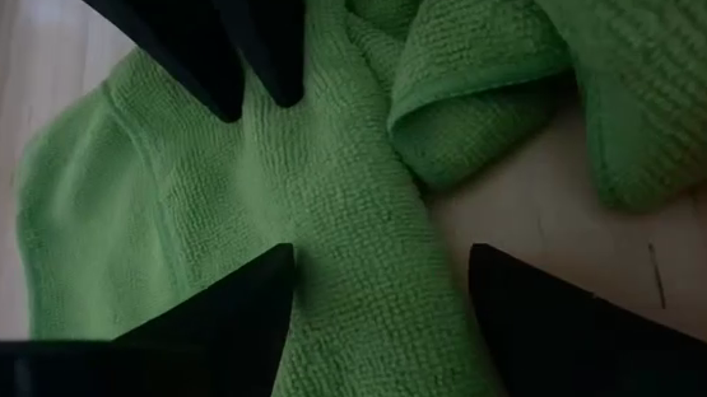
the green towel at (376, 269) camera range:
9.7 cm.
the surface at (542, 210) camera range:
10.3 cm.
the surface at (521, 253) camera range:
10.4 cm.
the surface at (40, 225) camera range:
18.2 cm.
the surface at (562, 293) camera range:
7.5 cm.
